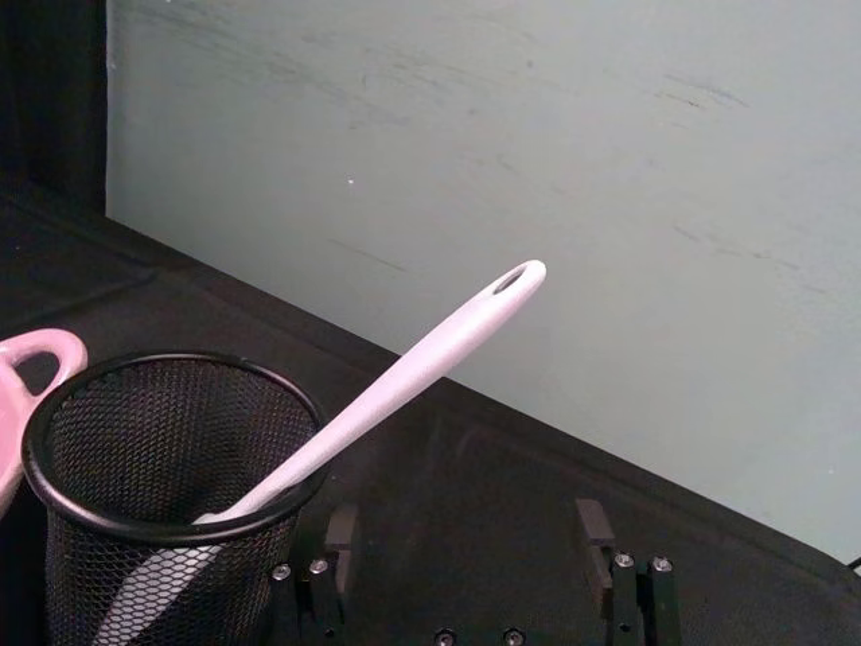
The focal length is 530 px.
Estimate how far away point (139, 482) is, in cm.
21.1
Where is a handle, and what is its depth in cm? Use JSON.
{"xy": [482, 315], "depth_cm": 14.4}
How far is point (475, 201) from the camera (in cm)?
69.1
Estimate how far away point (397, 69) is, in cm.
66.2
